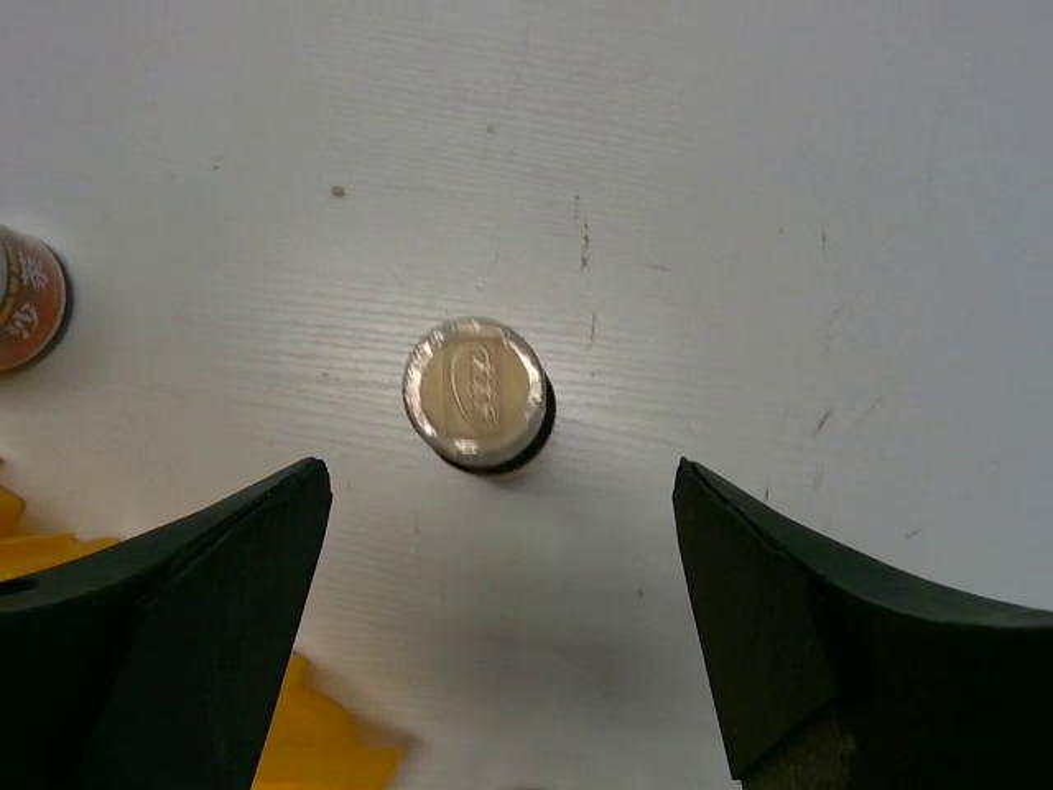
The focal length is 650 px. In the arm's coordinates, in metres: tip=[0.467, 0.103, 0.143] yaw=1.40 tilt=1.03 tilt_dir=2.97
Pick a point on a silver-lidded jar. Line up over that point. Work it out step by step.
Silver-lidded jar: at (477, 387)
Spot straight below the gripper: (499, 476)
Gap right in the picture ≈ -0.004 m
Gap up in the picture ≈ 0.017 m
Picture right, in the arm's axes = (cos(yaw), sin(yaw)) = (cos(1.40), sin(1.40)) = (0.170, 0.985)
Picture up, in the arm's axes = (-sin(yaw), cos(yaw)) = (-0.985, 0.170)
Move = gap right · picture right + gap up · picture up = -0.004 · (0.170, 0.985) + 0.017 · (-0.985, 0.170) = (-0.017, -0.001) m
Target = tip + move = (0.467, 0.103) + (-0.017, -0.001) = (0.450, 0.102) m
Length of the move = √((-0.017)² + (-0.001)²) = 0.017 m
Already lined up (within 0.02 m)? 0.017 < 0.02, so yes
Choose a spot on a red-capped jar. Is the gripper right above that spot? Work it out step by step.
Red-capped jar: at (35, 287)
Spot straight below the gripper: (499, 476)
Gap right in the picture ≈ -0.191 m
Gap up in the picture ≈ 0.077 m
Picture right, in the arm's axes = (cos(yaw), sin(yaw)) = (cos(1.40), sin(1.40)) = (0.170, 0.985)
Picture up, in the arm's axes = (-sin(yaw), cos(yaw)) = (-0.985, 0.170)
Move = gap right · picture right + gap up · picture up = -0.191 · (0.170, 0.985) + 0.077 · (-0.985, 0.170) = (-0.108, -0.175) m
Target = tip + move = (0.467, 0.103) + (-0.108, -0.175) = (0.359, -0.072) m
Length of the move = √((-0.108)² + (-0.175)²) = 0.206 m
Lined up (within 0.02 m)? 0.206 ≥ 0.02, so no
